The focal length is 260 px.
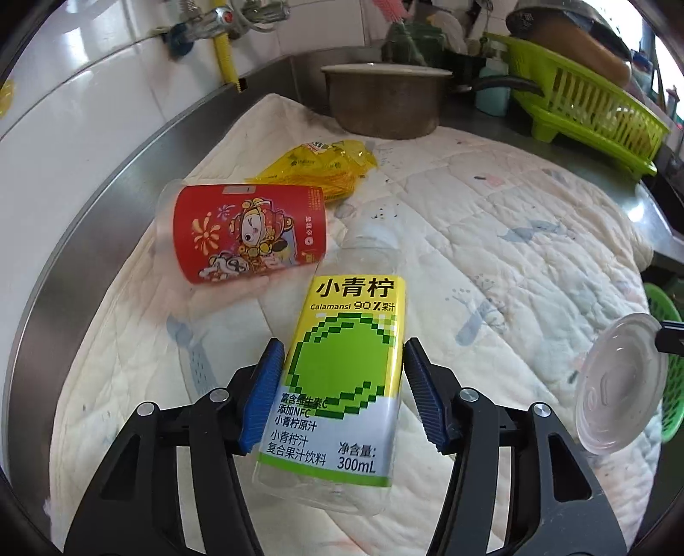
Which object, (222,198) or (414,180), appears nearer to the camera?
(222,198)

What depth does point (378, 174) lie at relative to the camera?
268mm

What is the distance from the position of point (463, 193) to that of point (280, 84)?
1.149ft

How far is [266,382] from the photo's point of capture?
90mm

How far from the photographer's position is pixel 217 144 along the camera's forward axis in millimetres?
249

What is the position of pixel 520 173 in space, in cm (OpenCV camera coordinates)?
(21.6, -12.6, 25.3)

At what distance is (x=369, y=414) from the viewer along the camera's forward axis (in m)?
0.09

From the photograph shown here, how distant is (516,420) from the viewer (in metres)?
0.06

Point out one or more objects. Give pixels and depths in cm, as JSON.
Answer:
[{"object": "quilted mat", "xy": [534, 239], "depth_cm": 19.7}]

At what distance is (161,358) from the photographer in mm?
169

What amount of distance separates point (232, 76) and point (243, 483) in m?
0.42

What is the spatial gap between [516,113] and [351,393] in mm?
591

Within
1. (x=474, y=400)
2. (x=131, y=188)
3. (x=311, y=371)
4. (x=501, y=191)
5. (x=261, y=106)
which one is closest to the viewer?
(x=474, y=400)

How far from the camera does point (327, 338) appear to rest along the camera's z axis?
113 mm

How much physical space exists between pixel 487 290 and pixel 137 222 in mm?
287

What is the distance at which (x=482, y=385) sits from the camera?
0.455ft

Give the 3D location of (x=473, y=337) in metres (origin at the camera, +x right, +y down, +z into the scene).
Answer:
(0.086, 0.041, 0.158)
